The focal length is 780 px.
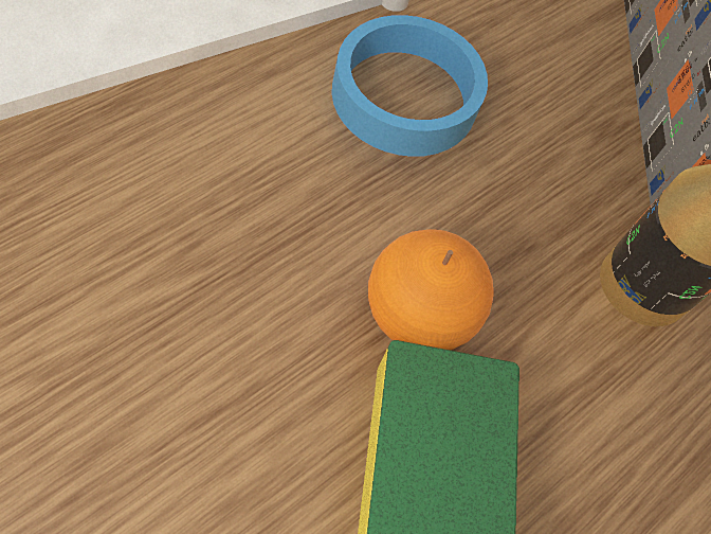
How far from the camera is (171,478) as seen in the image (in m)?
0.358

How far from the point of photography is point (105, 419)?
0.366 metres

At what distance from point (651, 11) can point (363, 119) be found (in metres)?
0.213

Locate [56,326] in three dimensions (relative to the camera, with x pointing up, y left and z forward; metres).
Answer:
(-0.030, 0.149, 0.384)

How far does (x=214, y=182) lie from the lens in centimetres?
44.1

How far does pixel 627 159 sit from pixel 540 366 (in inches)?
6.31

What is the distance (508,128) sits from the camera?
0.495 m

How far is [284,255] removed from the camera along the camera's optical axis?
0.425 m

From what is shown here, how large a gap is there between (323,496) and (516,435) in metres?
0.093

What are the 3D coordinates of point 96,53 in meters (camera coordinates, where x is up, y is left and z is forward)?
(0.127, 0.153, 0.457)

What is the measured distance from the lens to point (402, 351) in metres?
0.370

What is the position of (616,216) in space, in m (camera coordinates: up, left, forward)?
(0.030, -0.154, 0.474)

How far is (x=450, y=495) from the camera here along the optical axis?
341 mm

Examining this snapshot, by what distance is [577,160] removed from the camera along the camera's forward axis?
19.31 inches

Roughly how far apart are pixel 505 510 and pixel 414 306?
0.097 metres

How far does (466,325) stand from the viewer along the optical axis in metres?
0.373
